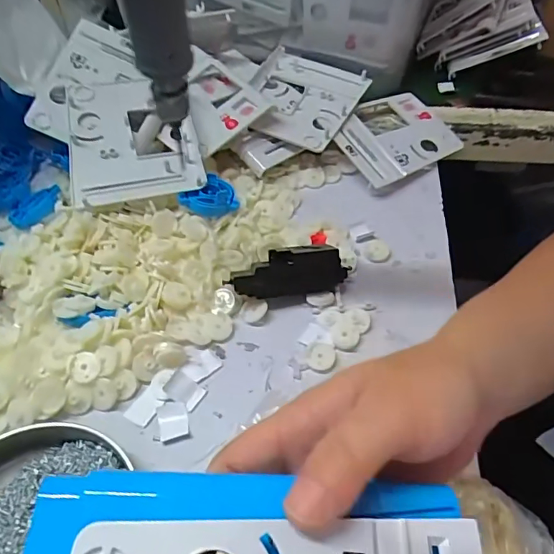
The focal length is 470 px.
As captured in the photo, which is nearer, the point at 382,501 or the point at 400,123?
the point at 382,501

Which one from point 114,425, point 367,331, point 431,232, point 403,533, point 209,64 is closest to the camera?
point 403,533

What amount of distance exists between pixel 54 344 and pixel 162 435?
11.3cm

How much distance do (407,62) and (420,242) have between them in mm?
380

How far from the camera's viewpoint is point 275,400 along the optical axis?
33.5 centimetres

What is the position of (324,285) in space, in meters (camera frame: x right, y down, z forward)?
(0.040, 0.008, 0.399)

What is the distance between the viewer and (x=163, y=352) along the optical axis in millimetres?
366

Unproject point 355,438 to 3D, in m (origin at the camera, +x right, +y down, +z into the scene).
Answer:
(0.028, 0.058, 0.170)

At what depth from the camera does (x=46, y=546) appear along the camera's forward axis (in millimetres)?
167

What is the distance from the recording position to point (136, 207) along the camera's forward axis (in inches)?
17.61

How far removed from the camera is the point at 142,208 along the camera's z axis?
44.7cm

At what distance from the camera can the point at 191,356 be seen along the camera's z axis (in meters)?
0.377

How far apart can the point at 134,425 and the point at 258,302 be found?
0.135m

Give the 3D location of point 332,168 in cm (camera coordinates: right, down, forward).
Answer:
(6.2, -12.1, 52.8)

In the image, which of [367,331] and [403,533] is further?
[367,331]

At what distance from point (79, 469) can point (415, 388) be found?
9.19 inches

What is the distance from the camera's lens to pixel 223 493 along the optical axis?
0.181 meters

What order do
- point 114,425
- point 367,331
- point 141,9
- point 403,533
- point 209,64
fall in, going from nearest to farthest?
point 403,533 → point 141,9 → point 114,425 → point 367,331 → point 209,64

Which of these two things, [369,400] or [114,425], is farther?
[114,425]

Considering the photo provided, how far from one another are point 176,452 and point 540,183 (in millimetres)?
861

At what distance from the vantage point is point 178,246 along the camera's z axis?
0.424 meters

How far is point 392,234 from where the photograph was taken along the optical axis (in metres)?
0.461

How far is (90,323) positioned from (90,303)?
2.2 centimetres
